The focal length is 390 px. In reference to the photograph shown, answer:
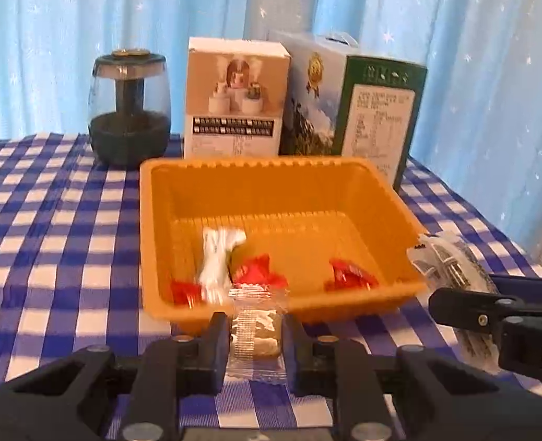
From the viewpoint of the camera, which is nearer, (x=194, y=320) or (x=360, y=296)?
(x=194, y=320)

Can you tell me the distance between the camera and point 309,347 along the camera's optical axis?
0.343 feet

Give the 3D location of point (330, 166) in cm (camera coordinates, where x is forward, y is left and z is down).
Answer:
(46.1, -7.2, -6.4)

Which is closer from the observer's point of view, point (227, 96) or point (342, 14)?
point (227, 96)

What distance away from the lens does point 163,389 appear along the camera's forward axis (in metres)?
0.073

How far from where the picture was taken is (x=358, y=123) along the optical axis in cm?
46.7

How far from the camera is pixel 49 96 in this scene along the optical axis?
789 millimetres

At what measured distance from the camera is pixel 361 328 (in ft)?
1.137

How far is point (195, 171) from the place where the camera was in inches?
16.43

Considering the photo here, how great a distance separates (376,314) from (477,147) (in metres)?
0.683

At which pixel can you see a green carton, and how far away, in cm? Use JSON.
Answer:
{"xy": [373, 116], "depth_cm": 46.7}

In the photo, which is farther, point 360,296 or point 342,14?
point 342,14

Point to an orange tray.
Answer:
(164, 189)

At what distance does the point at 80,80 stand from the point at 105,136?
37.8cm

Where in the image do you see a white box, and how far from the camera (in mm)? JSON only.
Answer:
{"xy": [237, 97], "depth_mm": 497}

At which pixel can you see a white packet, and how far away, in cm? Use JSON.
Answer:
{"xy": [219, 257], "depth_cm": 36.2}

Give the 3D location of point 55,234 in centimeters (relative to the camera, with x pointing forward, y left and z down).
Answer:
(39.1, 24.2, 1.5)

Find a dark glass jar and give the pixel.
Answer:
[130, 111]

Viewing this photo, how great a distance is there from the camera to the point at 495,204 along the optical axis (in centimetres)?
90.2

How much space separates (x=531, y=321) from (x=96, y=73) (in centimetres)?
55.3

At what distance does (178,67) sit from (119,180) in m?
0.372

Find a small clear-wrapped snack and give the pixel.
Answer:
(255, 333)

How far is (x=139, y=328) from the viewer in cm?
31.0
